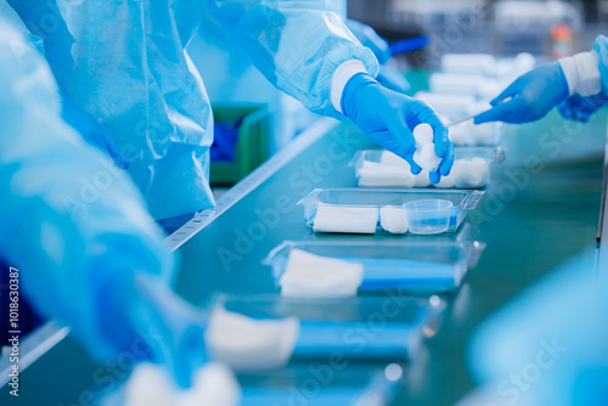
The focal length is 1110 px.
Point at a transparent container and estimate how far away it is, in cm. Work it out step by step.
Pixel: (345, 323)
Edges: (209, 306), (435, 321)
Span in pixels = sqrt((435 - 209)^2 + (321 - 306)^2) = 226 px
Real span: about 22.8 cm
Depth = focal length * real span / span in pixels = 1110 * 22.8 / 226 = 112.0 cm
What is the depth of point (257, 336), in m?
1.08
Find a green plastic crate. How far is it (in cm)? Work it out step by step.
Pixel: (245, 142)
Edges: (229, 185), (254, 105)
Span in pixels = sqrt((254 - 229)^2 + (185 - 105)^2) = 84 px
Real span: about 16.4 cm
Depth = focal length * real span / span in pixels = 1110 * 16.4 / 84 = 216.7 cm
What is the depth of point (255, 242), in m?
1.44
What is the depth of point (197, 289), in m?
1.28
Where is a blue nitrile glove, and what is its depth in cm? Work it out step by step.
Pixel: (157, 325)
Edges: (113, 282), (200, 366)
Span in pixels = sqrt((200 - 113)^2 + (366 - 282)^2) = 121 px
Real span: about 11.1 cm
Depth = focal length * real span / span in pixels = 1110 * 11.1 / 121 = 101.8 cm
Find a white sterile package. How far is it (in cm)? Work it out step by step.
Pixel: (251, 339)
Edges: (204, 334), (294, 344)
Span in pixels = sqrt((294 - 204)^2 + (344 - 334)^2) = 91 px
Real span: about 8.7 cm
Depth = focal length * real span / span in pixels = 1110 * 8.7 / 91 = 106.1 cm
